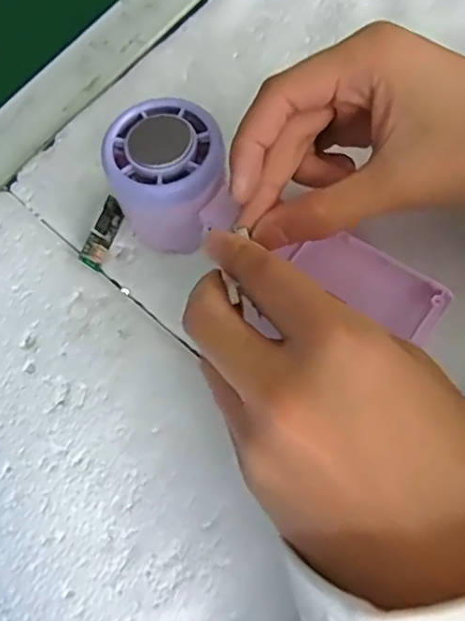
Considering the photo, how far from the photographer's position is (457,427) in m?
0.182

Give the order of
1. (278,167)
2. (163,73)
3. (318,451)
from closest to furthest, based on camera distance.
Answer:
(318,451) → (278,167) → (163,73)

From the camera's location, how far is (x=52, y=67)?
36.6 centimetres

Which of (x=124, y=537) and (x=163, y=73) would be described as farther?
(x=163, y=73)

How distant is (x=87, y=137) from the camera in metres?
0.336

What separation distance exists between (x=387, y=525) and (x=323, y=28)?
0.293 meters

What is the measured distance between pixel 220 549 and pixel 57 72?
284 millimetres

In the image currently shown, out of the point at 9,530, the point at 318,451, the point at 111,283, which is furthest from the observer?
the point at 111,283

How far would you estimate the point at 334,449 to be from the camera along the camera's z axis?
176mm

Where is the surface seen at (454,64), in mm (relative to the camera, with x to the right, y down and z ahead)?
(87, -97, 236)

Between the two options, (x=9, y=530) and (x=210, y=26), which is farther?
(x=210, y=26)

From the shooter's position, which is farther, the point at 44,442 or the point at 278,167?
the point at 44,442

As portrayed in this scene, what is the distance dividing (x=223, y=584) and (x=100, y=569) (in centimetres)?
5.3

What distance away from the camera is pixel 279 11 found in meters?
0.364

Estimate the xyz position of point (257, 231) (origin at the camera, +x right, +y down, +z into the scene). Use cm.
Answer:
(1.0, -3.4, 25.8)

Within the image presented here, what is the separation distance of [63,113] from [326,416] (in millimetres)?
263

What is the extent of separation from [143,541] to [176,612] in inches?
1.19

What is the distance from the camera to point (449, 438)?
0.178 m

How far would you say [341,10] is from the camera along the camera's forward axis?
364 millimetres

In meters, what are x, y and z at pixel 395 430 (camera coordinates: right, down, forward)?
(0.044, 0.032, 0.175)

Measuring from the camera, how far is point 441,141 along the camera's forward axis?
23.2cm

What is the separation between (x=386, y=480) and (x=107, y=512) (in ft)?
0.492

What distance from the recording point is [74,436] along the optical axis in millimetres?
290
